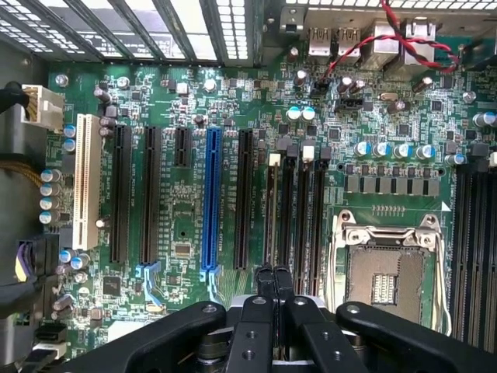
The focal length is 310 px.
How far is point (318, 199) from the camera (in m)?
0.20
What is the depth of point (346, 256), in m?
0.20
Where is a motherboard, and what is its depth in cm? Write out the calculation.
Location: (199, 175)
Edge pixels: (45, 210), (454, 194)
Span in the image = sqrt((454 - 45)**2 + (210 - 194)**2) = 409 px
Physical span ~ 27.0 cm
Distance from the camera = focal length * physical span / span in the image = 310 * 27.0 / 409 = 20.5 cm
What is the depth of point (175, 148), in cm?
19.4
